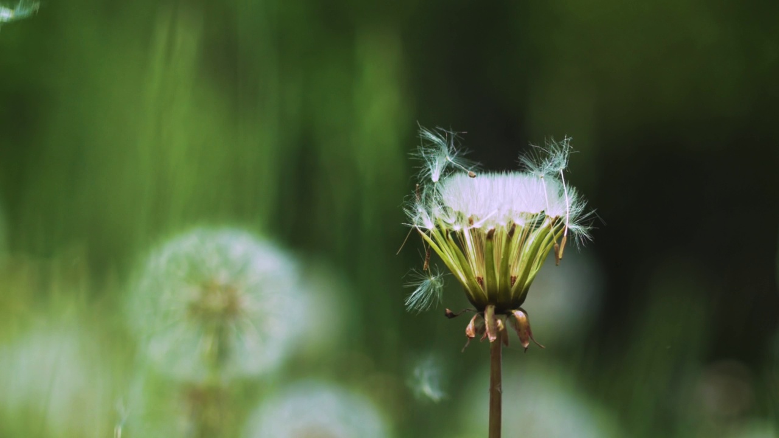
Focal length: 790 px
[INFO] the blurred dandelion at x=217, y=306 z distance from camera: 179 mm.
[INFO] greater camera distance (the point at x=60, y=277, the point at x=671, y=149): The point at x=671, y=149.
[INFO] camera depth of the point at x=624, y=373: 197 mm.
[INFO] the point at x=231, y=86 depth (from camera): 191 mm.
